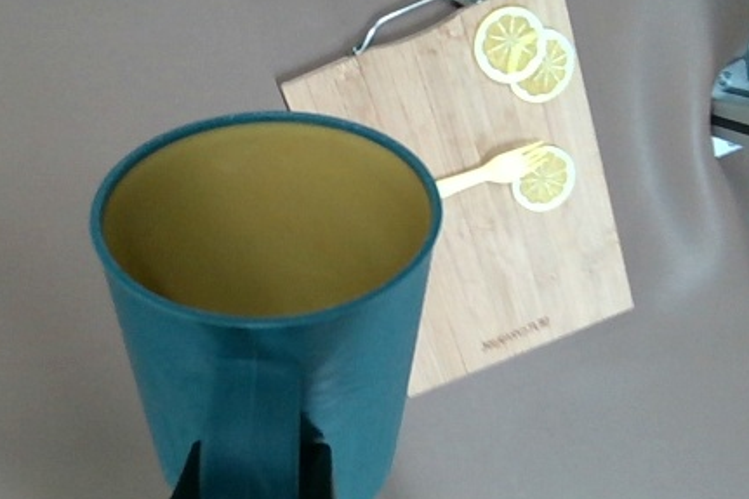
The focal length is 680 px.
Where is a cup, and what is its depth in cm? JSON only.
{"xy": [265, 240], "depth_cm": 19.7}
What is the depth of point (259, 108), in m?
0.563
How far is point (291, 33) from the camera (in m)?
0.542
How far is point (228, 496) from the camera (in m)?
0.126
